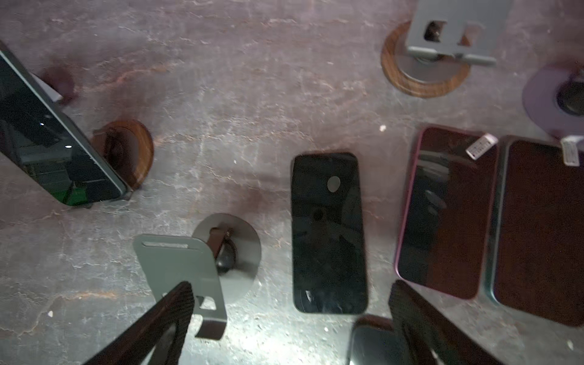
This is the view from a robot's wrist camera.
1. depth from camera for the flat phone at pixel [328, 234]
[1] 0.098 m [2] 0.022 m [3] 0.046 m [4] 0.206 m
[4] 0.206 m
2. Based on this photo, what's the distance between the standing phone at pixel [53, 141] and the flat phone at pixel [328, 234]?
[1] 0.156 m [2] 0.261 m
[2] 0.261 m
3. How far from the camera would you say the spot at [212, 334] is?
[1] 0.154 m [2] 0.283 m
[1] 0.154 m
4. I need to know: is the standing phone at pixel [53, 141] over 0.1 m from the camera?
[1] No [2] Yes
[2] Yes
5. Could you estimate how far the spot at [352, 193] is from the camera?
[1] 0.339 m [2] 0.209 m
[2] 0.209 m
6. The spot at [82, 258] is how far from the camera?
[1] 0.240 m [2] 0.123 m
[1] 0.240 m
7. Measure the straight-line distance from the spot at [352, 193] to the spot at [433, 274].
[1] 0.014 m [2] 0.027 m [3] 0.052 m [4] 0.098 m
[4] 0.098 m
